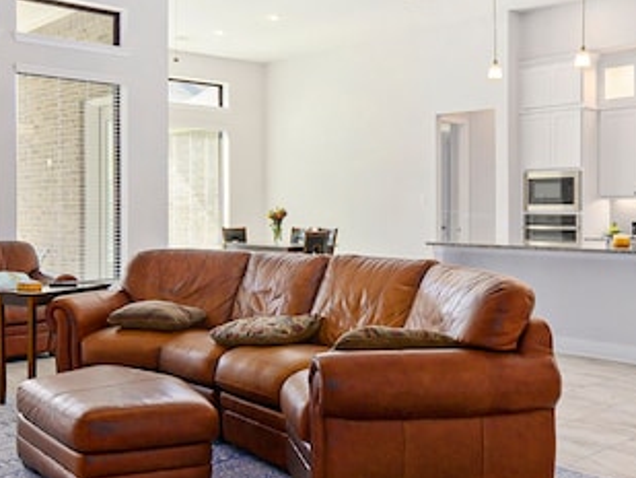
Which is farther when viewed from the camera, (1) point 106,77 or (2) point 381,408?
(1) point 106,77

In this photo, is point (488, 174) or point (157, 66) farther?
point (488, 174)

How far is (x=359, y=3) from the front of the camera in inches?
333

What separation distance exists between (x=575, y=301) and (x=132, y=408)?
4.26 metres

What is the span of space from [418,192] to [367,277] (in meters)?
5.84

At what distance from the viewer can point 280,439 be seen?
11.4 ft

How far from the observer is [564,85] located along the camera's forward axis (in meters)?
8.56

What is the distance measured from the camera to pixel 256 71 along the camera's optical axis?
11496 mm

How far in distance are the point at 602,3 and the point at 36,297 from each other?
257 inches

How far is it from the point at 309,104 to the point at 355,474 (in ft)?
28.4

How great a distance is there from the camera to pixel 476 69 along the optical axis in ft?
30.0

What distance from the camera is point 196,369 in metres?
3.94

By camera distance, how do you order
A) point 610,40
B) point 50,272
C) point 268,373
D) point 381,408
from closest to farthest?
point 381,408, point 268,373, point 50,272, point 610,40

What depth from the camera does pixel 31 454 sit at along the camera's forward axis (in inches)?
131

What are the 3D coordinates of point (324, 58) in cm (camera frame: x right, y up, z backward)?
(8, 247, -1079)

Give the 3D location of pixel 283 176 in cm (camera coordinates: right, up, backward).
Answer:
(-51, 91, -1135)

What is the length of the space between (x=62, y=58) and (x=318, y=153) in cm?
460

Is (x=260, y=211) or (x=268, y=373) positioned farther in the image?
(x=260, y=211)

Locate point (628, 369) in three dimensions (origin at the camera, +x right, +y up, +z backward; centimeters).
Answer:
(215, -90, -575)

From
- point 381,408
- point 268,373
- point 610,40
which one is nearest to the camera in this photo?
point 381,408

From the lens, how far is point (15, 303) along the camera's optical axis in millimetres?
4563

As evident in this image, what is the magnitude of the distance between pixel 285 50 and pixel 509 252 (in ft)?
17.7

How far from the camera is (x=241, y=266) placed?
482cm
